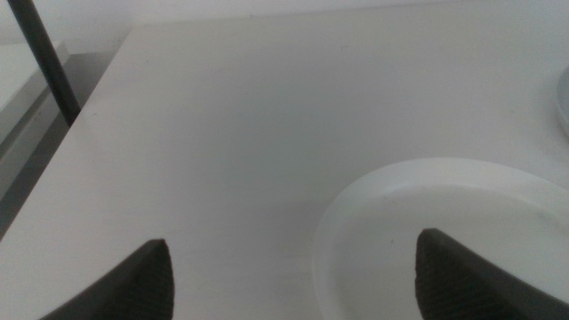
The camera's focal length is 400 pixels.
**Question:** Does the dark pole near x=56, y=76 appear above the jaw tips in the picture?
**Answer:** yes

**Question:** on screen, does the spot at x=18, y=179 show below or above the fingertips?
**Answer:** above

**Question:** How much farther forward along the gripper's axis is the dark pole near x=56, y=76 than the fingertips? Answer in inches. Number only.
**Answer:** 11.4

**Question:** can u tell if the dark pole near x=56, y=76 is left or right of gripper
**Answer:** left

